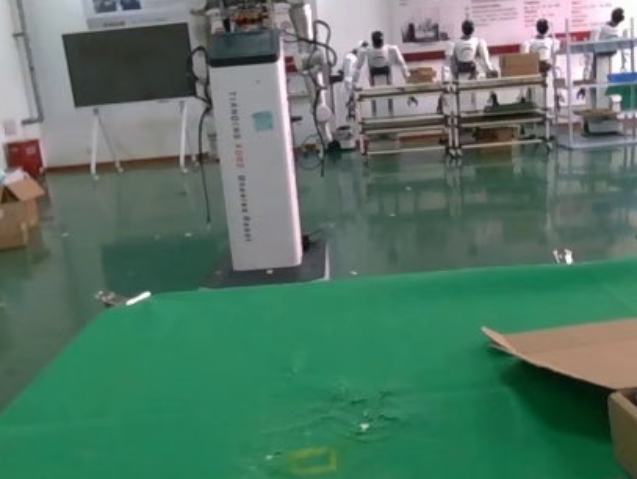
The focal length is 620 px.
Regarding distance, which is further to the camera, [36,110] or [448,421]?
[36,110]

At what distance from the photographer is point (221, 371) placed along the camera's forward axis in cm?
68.9

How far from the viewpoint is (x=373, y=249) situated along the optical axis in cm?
353.5

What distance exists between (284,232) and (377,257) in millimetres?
669

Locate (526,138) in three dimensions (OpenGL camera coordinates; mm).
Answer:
(2009, 972, -5870)

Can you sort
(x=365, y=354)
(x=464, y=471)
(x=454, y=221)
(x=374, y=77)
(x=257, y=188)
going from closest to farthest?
1. (x=464, y=471)
2. (x=365, y=354)
3. (x=257, y=188)
4. (x=454, y=221)
5. (x=374, y=77)

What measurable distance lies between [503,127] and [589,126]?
33.26 inches

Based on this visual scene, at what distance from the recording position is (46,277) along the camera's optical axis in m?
3.699

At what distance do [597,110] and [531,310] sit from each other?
18.769 ft

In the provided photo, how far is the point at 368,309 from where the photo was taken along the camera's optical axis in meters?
0.823

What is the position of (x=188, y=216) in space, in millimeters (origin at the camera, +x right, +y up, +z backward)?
(-988, 172, -4713)

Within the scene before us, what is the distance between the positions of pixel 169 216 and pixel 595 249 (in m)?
3.043

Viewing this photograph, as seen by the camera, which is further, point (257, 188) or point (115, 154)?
point (115, 154)

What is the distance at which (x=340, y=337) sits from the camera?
0.747 m

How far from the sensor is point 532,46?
6332 mm

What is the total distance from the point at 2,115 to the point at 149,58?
1.730 m

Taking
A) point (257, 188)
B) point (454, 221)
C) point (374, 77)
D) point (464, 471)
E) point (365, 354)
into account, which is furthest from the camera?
point (374, 77)

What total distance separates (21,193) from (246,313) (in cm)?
450.6

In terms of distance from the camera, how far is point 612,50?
5.840m

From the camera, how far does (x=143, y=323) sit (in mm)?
834

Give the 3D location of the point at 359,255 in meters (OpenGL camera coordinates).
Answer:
(0.231, -0.093, -3.466)

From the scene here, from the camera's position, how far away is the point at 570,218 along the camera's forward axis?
3710 millimetres

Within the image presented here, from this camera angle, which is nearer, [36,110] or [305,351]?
[305,351]
